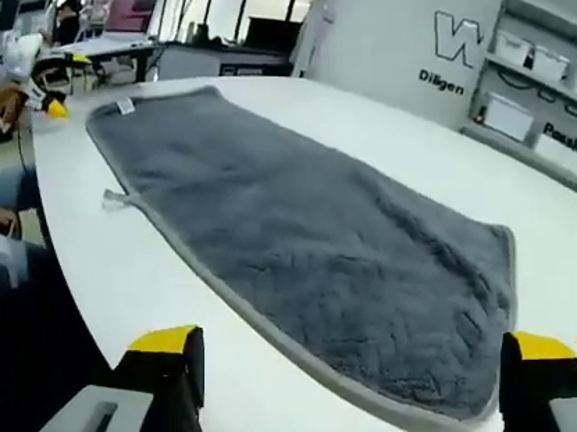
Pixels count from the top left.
Camera-to-spot at (529, 89) range? Measure in millimeters.
=> 1745 mm
Given the spot at (199, 132) and the spot at (474, 399), return the one closer to the camera.
=> the spot at (474, 399)
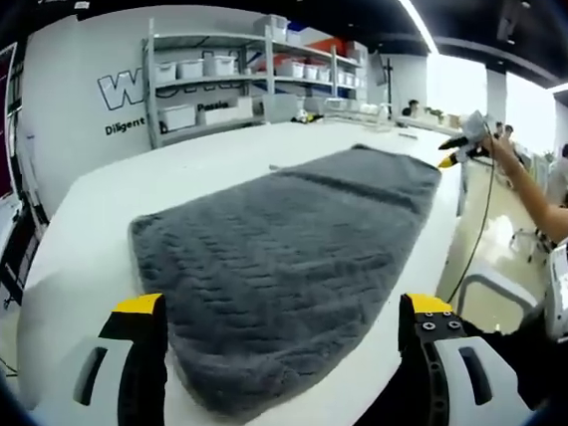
Camera-to-grey towel located at (288, 256) range? Measure in millimeters.
=> 237 mm
Given the spot at (289, 84) and the spot at (196, 223), return the one closer to the camera.
=> the spot at (196, 223)
